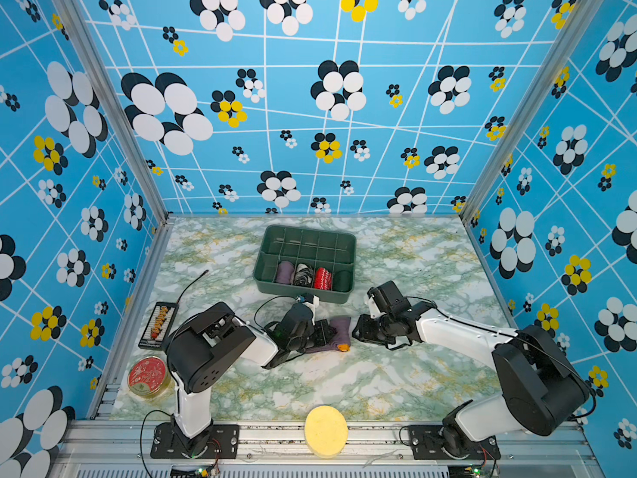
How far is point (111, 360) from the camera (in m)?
0.93
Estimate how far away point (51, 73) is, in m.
0.70
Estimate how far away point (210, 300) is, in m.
1.00
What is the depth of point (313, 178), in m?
1.14
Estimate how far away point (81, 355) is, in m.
0.81
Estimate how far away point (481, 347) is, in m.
0.51
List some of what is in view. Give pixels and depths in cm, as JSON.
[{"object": "black antenna cable", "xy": [205, 272], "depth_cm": 106.7}, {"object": "yellow round sponge", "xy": [326, 430], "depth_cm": 73.7}, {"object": "green compartment tray", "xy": [320, 261], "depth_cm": 100.8}, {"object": "black white rolled sock", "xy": [303, 274], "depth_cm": 97.8}, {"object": "green rolled sock", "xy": [341, 276], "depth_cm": 98.7}, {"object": "purple rolled sock", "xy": [285, 268], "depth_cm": 99.8}]
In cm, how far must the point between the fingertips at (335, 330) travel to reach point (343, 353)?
6.4
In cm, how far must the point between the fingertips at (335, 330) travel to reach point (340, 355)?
6.8
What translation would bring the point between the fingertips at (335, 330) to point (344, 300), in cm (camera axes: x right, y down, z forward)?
3.6, -7.6, 7.1
